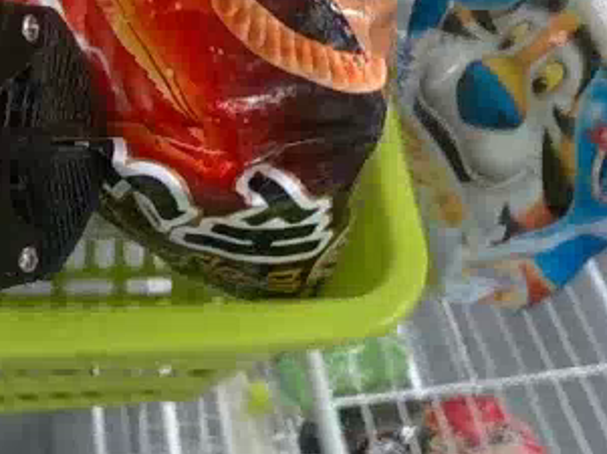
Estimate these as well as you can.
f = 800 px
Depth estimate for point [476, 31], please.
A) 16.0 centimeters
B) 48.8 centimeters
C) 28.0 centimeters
B
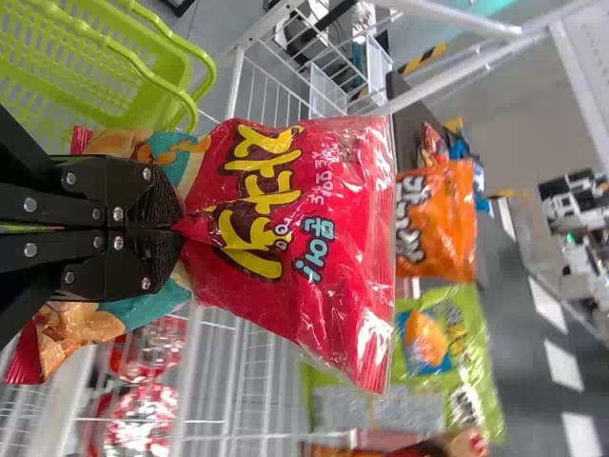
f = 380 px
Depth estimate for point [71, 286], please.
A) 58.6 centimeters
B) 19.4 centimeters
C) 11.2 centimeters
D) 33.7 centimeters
C
